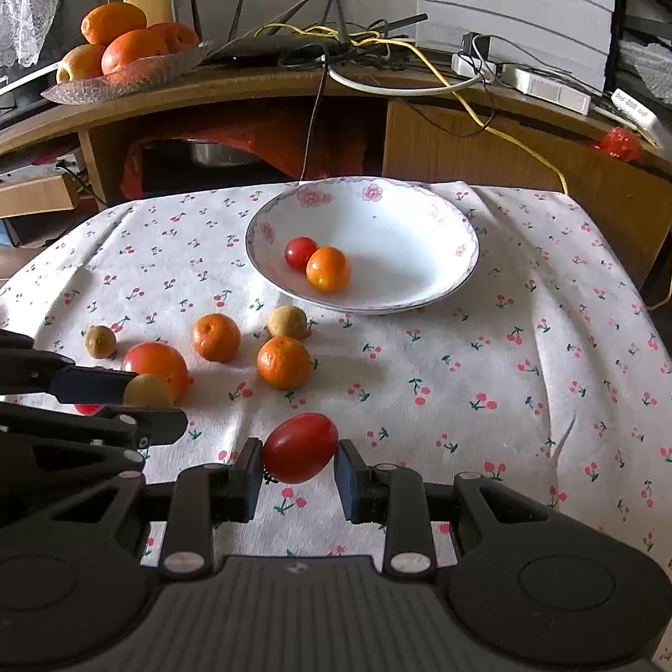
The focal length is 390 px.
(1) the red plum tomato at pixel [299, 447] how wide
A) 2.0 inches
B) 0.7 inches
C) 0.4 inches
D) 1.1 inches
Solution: D)
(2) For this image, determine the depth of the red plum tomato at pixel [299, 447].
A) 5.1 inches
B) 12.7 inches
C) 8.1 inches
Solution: A)
